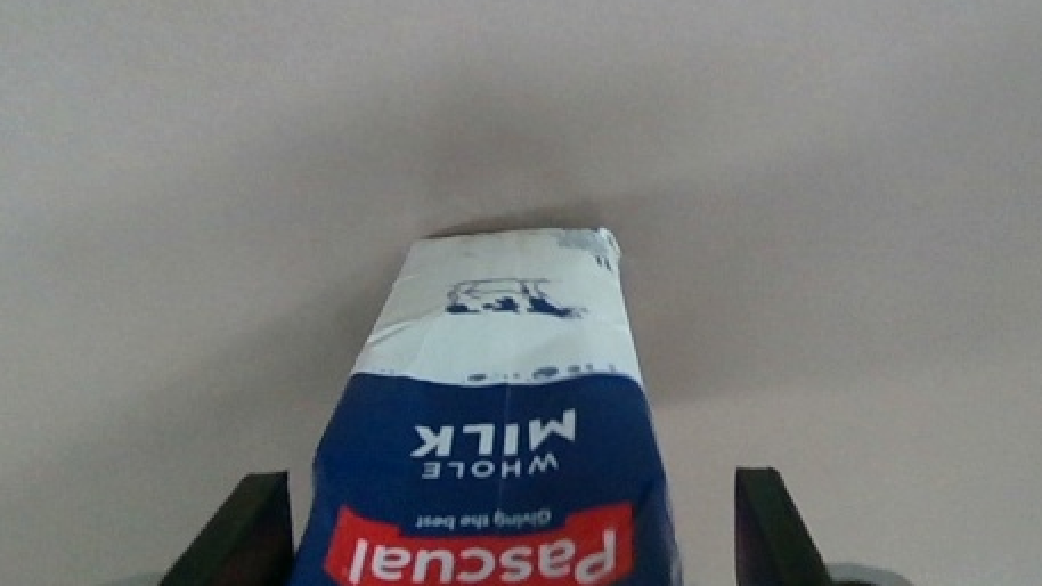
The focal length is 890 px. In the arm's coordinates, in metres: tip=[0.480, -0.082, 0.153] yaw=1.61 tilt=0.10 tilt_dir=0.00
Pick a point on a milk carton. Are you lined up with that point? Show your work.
Milk carton: at (500, 514)
Spot straight below the gripper: (512, 495)
Gap right in the image ≈ -0.001 m
Gap up in the image ≈ 0.004 m
Image right, in the arm's axes = (cos(yaw), sin(yaw)) = (cos(1.61), sin(1.61)) = (-0.039, 0.999)
Image up, in the arm's axes = (-sin(yaw), cos(yaw)) = (-0.999, -0.039)
Move = gap right × image right + gap up × image up = -0.001 × (-0.039, 0.999) + 0.004 × (-0.999, -0.039) = (-0.004, -0.001) m
Goal = tip + move = (0.480, -0.082) + (-0.004, -0.001) = (0.476, -0.083) m
Length of the move = √((-0.004)² + (-0.001)²) = 0.004 m
Lined up (within 0.02 m)? 0.004 < 0.02, so yes
